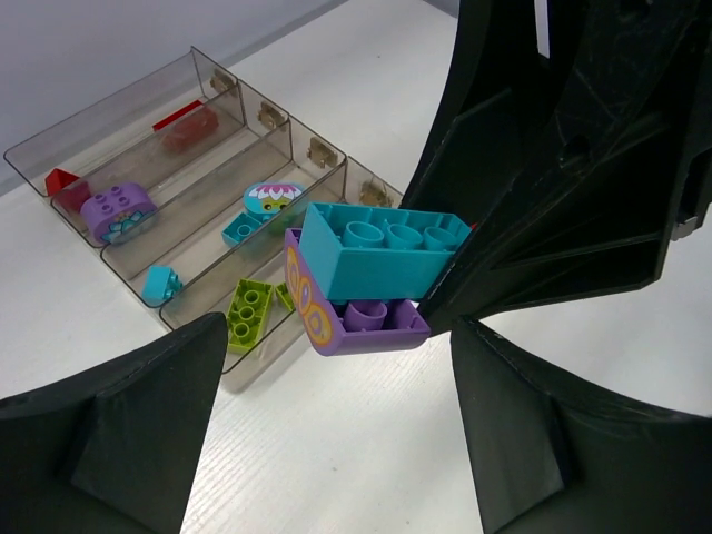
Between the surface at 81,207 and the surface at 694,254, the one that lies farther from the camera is the surface at 694,254.
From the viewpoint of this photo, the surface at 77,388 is 0.081 m away.
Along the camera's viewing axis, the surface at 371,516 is 0.329 m out.
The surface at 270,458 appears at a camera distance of 0.344 m.
